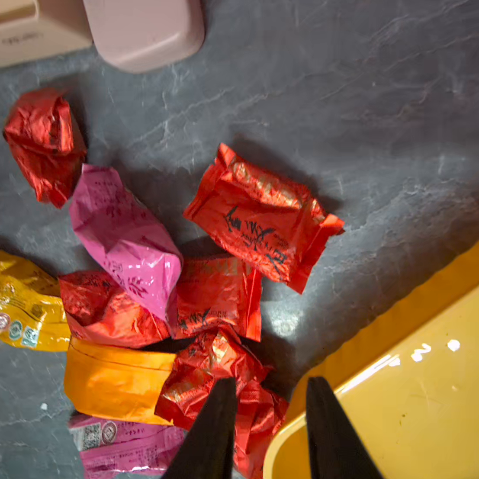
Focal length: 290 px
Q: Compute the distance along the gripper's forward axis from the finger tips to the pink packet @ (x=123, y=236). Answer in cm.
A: Roughly 9.7 centimetres
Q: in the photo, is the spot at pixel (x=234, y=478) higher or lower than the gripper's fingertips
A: Lower
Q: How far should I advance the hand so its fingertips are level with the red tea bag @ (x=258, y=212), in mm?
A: Roughly 113 millimetres
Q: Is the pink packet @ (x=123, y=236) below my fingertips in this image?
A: No
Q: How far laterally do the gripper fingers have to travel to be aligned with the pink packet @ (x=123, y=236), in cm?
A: Left: 9.1 centimetres
